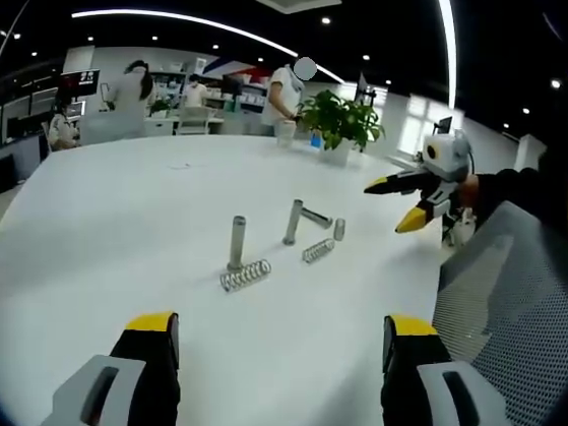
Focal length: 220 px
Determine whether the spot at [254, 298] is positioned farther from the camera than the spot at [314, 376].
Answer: Yes
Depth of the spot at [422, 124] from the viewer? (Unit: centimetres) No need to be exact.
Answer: 395
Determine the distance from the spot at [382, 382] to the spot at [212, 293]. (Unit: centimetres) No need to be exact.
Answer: 16
